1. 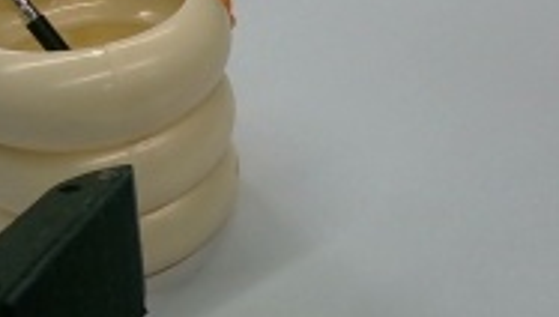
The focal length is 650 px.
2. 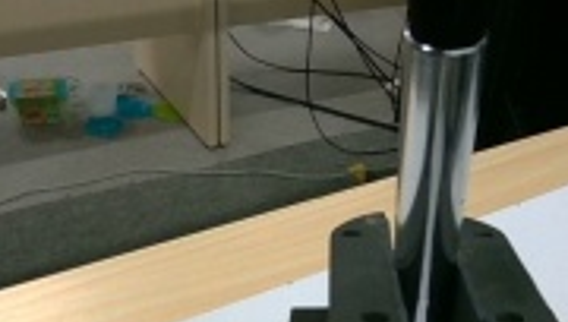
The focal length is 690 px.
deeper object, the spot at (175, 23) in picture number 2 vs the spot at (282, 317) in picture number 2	The spot at (175, 23) in picture number 2
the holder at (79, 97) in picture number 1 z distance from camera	7.7 inches
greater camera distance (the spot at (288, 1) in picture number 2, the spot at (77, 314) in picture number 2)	The spot at (288, 1) in picture number 2
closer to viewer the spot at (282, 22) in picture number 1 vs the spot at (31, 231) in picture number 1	The spot at (31, 231) in picture number 1
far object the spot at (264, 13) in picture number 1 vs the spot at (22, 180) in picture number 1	The spot at (264, 13) in picture number 1
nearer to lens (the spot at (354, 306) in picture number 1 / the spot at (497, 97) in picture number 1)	The spot at (354, 306) in picture number 1
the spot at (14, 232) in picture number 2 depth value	63.5 inches
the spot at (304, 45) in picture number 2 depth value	104.7 inches
